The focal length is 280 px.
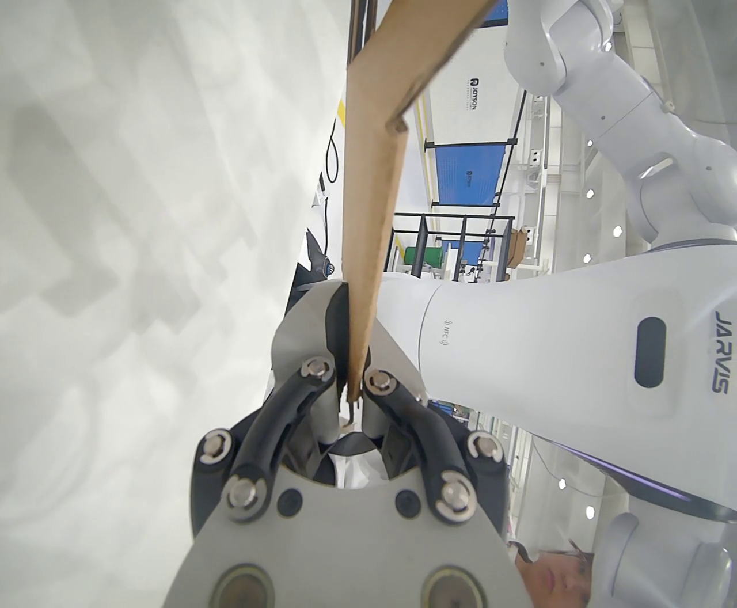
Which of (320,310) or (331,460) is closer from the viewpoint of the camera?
(320,310)

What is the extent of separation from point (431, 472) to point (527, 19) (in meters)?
0.473

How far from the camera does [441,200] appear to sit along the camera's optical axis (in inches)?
161.77

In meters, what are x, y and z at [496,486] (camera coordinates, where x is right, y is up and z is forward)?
(0.034, -0.042, 0.063)

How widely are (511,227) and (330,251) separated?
1371 mm

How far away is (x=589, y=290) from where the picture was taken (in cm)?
31.8

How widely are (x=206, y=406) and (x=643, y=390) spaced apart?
1.381 ft

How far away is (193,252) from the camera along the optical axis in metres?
0.225

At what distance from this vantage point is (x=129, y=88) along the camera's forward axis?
15.8cm

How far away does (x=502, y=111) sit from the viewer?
279.7 centimetres

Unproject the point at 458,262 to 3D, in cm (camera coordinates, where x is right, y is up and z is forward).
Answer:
(83.2, 36.2, 216.4)

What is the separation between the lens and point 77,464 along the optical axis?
0.520 ft

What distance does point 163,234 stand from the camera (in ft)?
0.651

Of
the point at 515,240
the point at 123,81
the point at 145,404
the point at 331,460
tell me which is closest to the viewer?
the point at 123,81

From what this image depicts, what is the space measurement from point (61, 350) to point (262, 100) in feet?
0.902

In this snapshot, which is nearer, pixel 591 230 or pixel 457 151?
pixel 457 151

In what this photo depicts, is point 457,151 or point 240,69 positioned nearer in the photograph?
point 240,69

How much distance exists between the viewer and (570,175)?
402.0 centimetres

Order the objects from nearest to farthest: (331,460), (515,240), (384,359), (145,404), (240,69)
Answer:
(384,359) → (145,404) → (240,69) → (331,460) → (515,240)

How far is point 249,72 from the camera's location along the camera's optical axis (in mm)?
247

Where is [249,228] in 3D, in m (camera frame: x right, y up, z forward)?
(-0.106, 0.082, 0.283)

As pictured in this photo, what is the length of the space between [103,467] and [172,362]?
0.082 m

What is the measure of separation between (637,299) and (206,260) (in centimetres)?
43.2
